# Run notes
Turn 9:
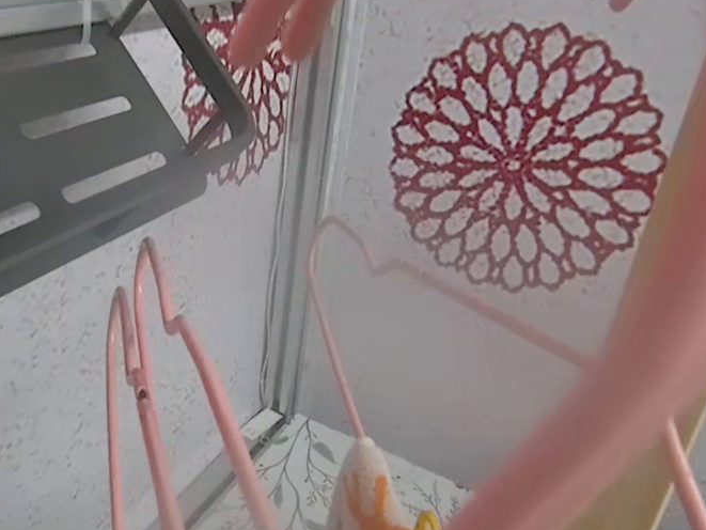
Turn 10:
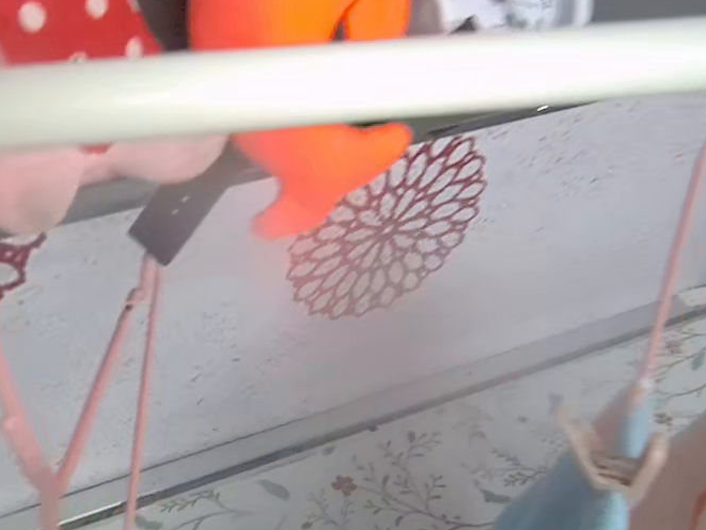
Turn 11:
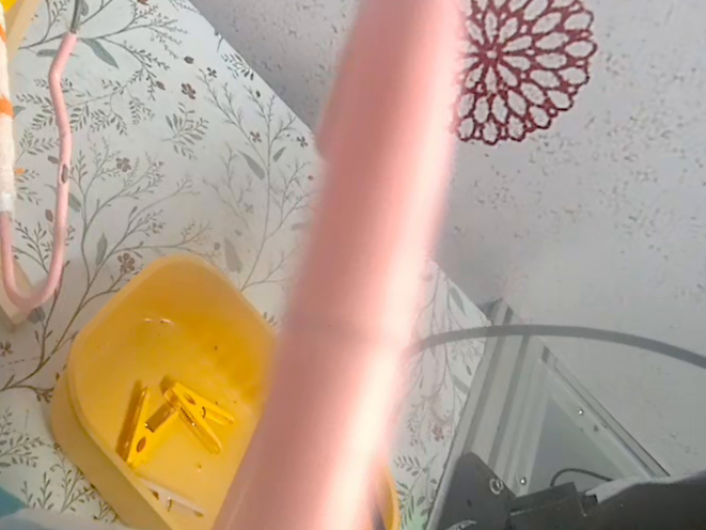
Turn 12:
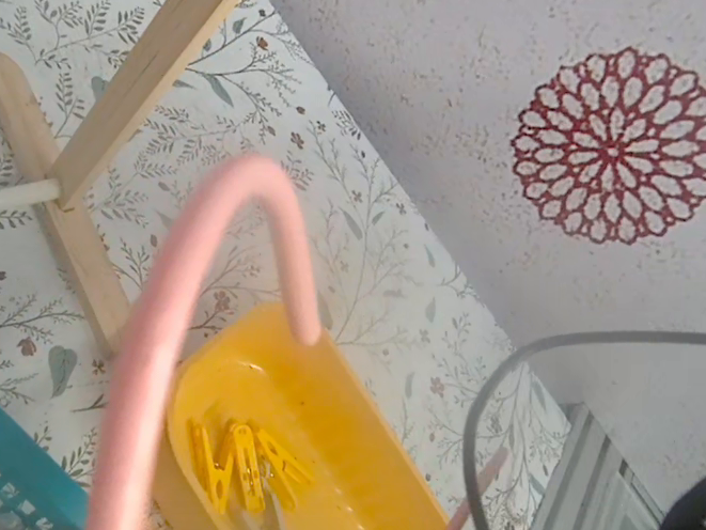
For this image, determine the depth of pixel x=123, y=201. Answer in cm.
From the lens, pixel x=123, y=201 is about 50.1 centimeters away.

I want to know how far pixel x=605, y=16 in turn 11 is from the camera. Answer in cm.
The distance from the camera to pixel x=605, y=16 in turn 11 is 69.0 centimeters.

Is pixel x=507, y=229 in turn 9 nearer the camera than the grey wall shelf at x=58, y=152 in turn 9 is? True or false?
False

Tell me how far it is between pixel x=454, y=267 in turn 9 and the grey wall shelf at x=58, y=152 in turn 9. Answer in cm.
In the real scene, pixel x=454, y=267 in turn 9 and the grey wall shelf at x=58, y=152 in turn 9 are separated by 45.2 centimeters, point to point.

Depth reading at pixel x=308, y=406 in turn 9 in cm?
Seen from the camera, pixel x=308, y=406 in turn 9 lies at a depth of 77.6 centimeters.

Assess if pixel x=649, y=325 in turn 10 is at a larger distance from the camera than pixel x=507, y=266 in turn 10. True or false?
True

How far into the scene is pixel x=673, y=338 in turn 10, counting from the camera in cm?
Looking through the camera, pixel x=673, y=338 in turn 10 is about 77.0 centimeters away.

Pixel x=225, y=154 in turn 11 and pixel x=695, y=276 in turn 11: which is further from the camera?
Between pixel x=225, y=154 in turn 11 and pixel x=695, y=276 in turn 11, the object deeper in the scene is pixel x=695, y=276 in turn 11.

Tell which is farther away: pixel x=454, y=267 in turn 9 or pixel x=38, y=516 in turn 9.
Between pixel x=454, y=267 in turn 9 and pixel x=38, y=516 in turn 9, the one lying at greater depth is pixel x=454, y=267 in turn 9.

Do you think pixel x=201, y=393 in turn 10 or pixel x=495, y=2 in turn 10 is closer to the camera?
Between pixel x=201, y=393 in turn 10 and pixel x=495, y=2 in turn 10, the one closer to the camera is pixel x=495, y=2 in turn 10.

